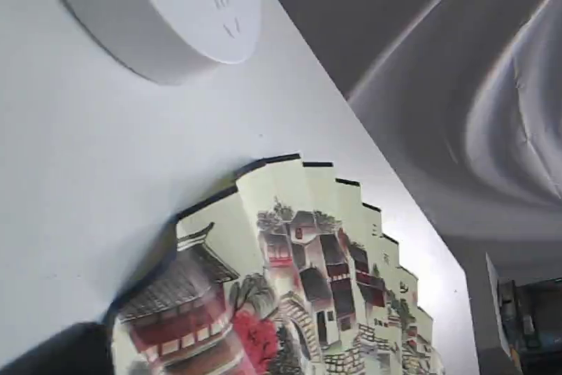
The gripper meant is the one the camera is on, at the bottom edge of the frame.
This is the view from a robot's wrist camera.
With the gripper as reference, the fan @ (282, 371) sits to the left.
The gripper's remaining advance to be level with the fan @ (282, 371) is 17.4 cm.
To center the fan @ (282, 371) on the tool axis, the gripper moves 3.2 cm left and 11.8 cm down.
